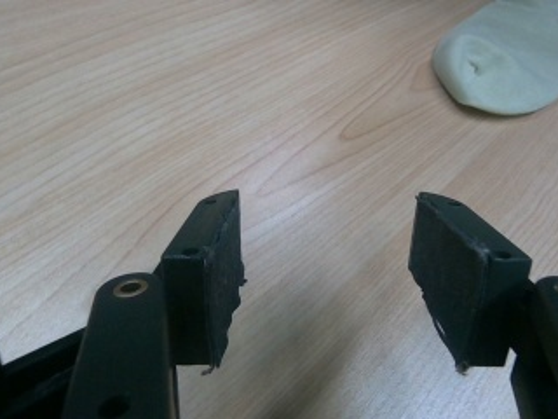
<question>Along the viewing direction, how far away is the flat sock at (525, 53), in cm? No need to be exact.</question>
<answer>23 centimetres.</answer>
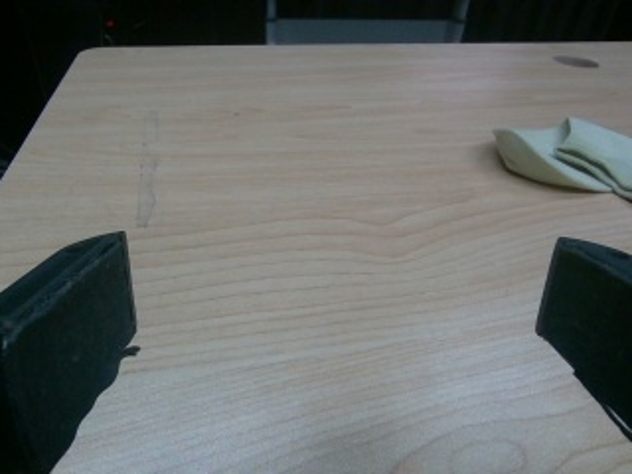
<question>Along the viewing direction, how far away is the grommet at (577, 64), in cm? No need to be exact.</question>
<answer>51 centimetres.</answer>
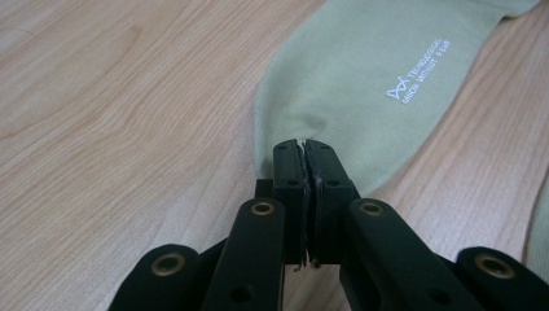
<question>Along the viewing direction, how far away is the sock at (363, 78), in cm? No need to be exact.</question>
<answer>12 centimetres.</answer>
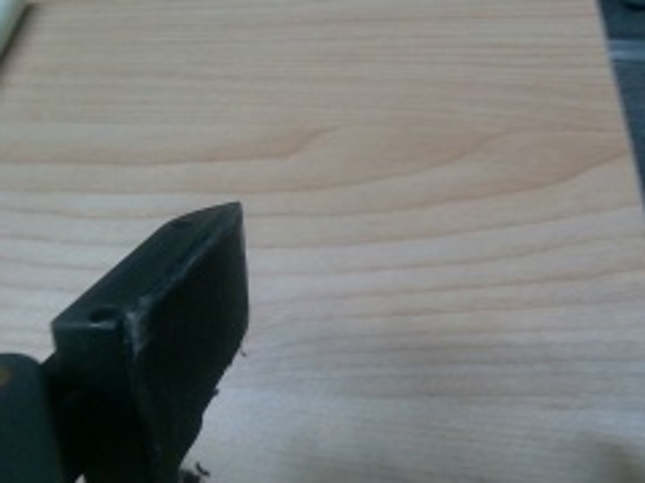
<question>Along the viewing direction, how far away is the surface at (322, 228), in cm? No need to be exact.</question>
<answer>16 centimetres.</answer>
